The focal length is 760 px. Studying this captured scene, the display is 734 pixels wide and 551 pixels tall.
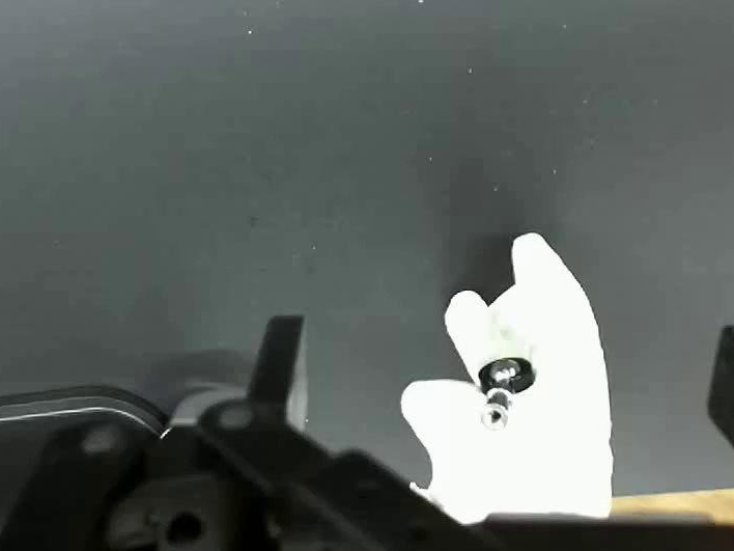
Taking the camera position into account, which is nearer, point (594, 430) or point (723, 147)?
point (594, 430)

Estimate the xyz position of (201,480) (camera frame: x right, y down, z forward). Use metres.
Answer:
(-0.024, 0.030, 0.112)

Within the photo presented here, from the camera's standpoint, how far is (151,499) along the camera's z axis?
0.11 metres

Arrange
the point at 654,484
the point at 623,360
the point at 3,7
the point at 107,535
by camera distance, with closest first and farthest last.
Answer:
the point at 107,535
the point at 3,7
the point at 623,360
the point at 654,484

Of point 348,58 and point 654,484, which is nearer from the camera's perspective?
point 348,58

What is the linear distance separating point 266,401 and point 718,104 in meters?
0.52

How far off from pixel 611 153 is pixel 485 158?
0.09m

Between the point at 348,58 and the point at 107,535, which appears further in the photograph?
the point at 348,58

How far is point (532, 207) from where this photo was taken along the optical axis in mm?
593

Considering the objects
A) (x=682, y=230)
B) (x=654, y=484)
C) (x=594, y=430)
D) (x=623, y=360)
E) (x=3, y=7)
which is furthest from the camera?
(x=654, y=484)

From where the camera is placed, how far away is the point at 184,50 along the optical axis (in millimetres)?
541

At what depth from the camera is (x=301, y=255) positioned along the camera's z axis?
0.62m

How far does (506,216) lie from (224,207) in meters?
0.22

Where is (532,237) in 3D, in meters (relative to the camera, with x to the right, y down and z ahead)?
(0.124, -0.029, 0.568)

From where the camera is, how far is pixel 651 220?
59.5cm

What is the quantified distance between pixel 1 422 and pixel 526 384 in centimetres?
50.7

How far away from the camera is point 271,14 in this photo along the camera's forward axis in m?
0.53

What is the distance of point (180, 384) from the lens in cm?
69.6

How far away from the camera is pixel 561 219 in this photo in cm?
59.7

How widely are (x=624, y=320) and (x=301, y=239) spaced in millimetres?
281

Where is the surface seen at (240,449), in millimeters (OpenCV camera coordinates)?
(-18, 25, 108)

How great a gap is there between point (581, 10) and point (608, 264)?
0.20 metres

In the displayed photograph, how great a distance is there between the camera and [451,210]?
1.957 feet
